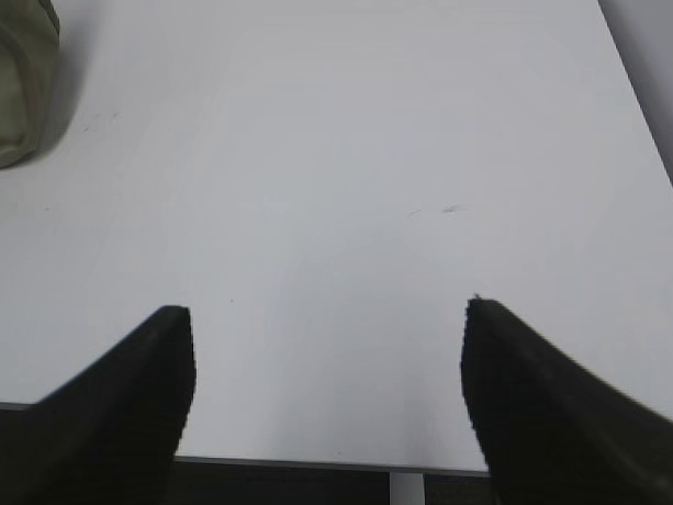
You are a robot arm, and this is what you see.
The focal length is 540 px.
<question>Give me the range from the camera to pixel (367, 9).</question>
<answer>About 51.7cm.</answer>
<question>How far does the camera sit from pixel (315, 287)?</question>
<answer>Roughly 36.5cm from the viewpoint.</answer>
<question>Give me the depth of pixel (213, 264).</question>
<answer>Pixel (213, 264) sits about 37.1cm away.</answer>
